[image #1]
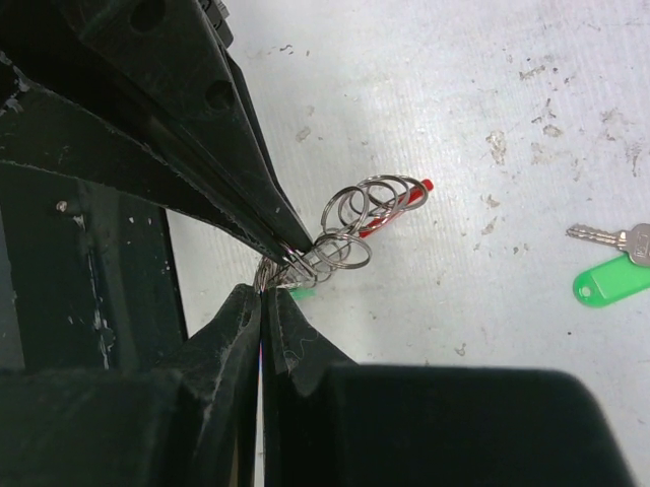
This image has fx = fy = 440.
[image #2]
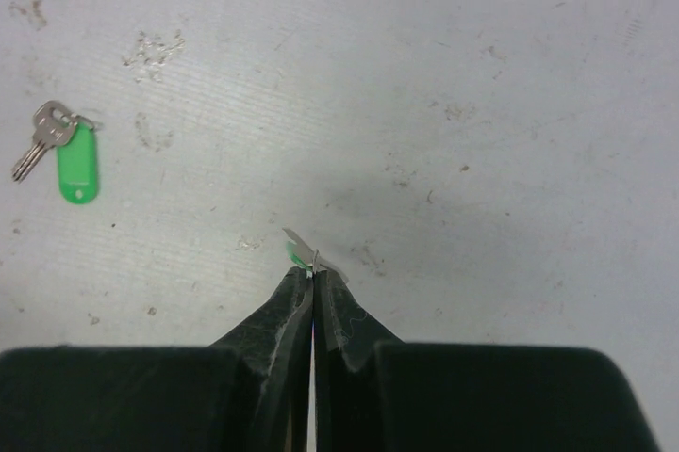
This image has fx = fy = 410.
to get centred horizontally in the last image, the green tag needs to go right.
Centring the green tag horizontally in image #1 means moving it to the left.
